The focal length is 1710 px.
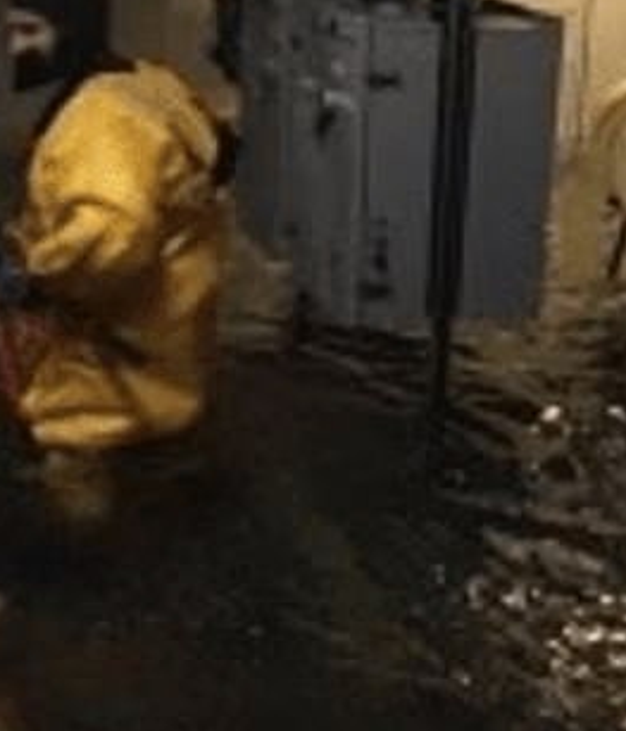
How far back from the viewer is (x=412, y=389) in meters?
5.29

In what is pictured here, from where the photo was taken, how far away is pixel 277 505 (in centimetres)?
439

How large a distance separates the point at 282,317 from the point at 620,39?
12.1 ft

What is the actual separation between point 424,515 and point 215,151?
3.59ft

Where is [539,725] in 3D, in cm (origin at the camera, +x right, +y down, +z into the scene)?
(44, 71, 336)

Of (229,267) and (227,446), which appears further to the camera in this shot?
(229,267)

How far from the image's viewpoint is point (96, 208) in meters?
4.13

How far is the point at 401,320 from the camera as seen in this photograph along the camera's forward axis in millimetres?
4769

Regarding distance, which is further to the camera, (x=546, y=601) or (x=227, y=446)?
(x=227, y=446)

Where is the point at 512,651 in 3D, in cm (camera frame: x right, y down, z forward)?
(43, 61, 365)

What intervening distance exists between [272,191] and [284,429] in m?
0.83

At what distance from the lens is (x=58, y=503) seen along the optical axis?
432cm

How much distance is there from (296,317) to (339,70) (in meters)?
1.11

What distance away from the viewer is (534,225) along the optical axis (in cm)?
476

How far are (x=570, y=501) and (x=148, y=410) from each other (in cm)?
115

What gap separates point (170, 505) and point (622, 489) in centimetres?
119

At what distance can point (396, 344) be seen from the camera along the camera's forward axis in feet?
18.6

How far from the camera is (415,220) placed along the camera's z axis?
466 cm

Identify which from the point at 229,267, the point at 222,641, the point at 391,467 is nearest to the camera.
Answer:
the point at 222,641

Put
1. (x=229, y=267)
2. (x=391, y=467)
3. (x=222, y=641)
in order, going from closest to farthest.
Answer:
(x=222, y=641)
(x=391, y=467)
(x=229, y=267)

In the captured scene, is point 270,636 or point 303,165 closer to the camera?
point 270,636

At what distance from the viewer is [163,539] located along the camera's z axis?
4143 mm

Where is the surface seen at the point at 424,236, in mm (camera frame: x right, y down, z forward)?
(303, -348, 4682)
